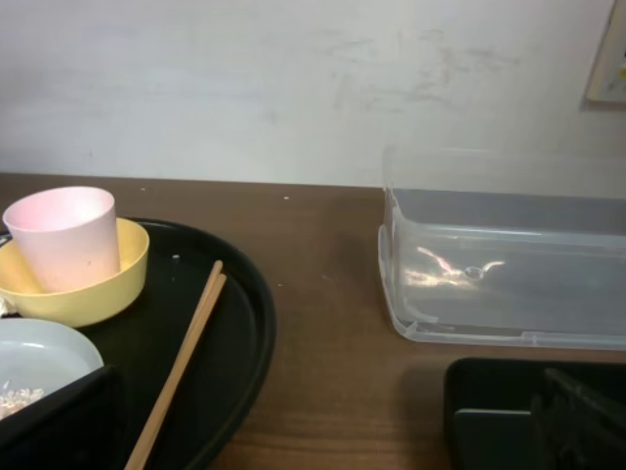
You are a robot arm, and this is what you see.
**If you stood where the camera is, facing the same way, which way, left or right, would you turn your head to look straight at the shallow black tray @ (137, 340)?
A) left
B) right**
A

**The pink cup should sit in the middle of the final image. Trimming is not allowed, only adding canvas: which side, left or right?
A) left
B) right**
A

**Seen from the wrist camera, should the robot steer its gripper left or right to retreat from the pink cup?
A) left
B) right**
B

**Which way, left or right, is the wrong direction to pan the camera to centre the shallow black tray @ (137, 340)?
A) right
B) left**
A

